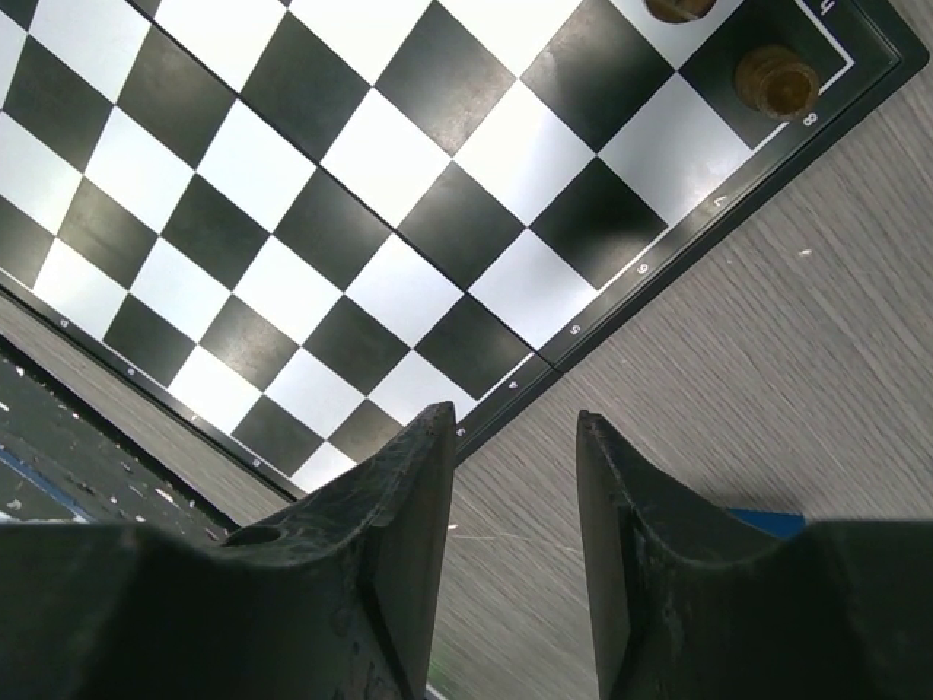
Tell me how wide the dark brown wooden chessman at pixel (776, 79) is.

0.015 m

What is the distance between the camera and the board at pixel (337, 207)?
A) 0.211 m
B) 0.352 m

A

Give the depth of the dark brown wooden chessman at pixel (776, 79) relative to the camera.
A) 0.036 m
B) 0.145 m
C) 0.018 m
D) 0.072 m

B

